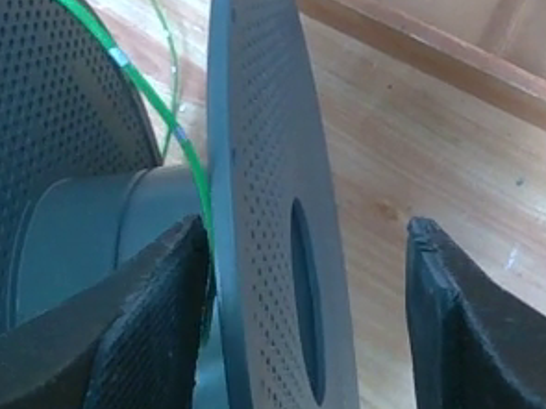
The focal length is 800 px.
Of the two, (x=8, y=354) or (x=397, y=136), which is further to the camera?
(x=397, y=136)

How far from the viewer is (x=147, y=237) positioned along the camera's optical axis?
186 mm

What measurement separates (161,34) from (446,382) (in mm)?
270

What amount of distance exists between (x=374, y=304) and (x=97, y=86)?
144 millimetres

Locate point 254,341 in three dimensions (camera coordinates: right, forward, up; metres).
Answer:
(-0.003, 0.123, -0.020)

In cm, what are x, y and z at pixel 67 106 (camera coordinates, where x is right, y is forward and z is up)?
(-5.2, 20.8, 2.6)

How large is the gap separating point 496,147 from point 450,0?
61 millimetres

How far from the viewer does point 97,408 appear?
78 millimetres

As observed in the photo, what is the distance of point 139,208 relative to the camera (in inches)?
7.49

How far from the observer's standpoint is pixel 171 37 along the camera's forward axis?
0.330 meters

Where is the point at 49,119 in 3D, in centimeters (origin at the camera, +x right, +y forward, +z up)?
(-5.4, 19.8, 2.1)

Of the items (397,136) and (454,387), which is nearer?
(454,387)

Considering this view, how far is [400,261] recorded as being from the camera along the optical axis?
0.311 meters

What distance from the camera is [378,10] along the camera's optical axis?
0.268m

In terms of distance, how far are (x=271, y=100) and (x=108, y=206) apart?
2.15 inches

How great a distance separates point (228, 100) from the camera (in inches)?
4.98

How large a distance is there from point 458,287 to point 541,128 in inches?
8.54

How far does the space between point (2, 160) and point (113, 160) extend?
0.056 metres

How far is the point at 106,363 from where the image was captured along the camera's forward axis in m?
0.085

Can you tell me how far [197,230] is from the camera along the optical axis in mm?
140
